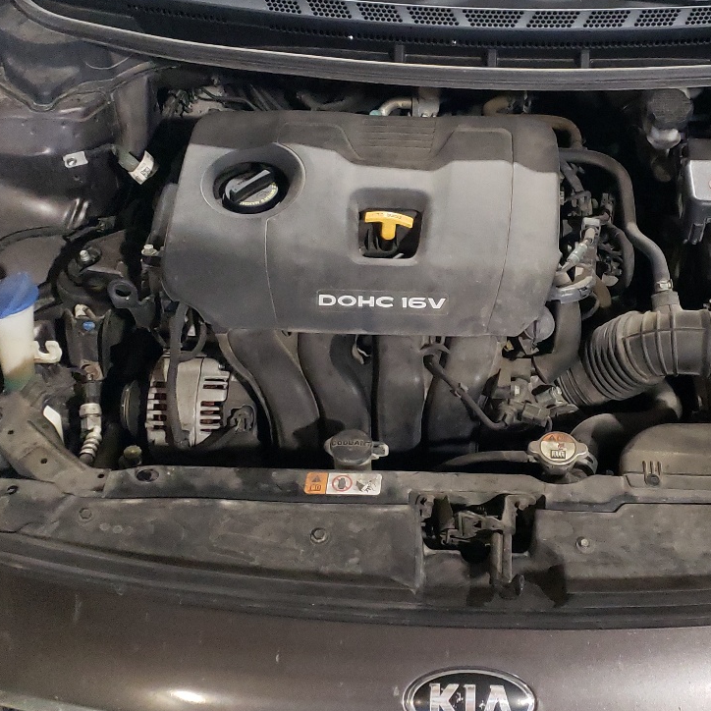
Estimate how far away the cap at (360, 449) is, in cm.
122.5
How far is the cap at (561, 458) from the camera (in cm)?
122.5
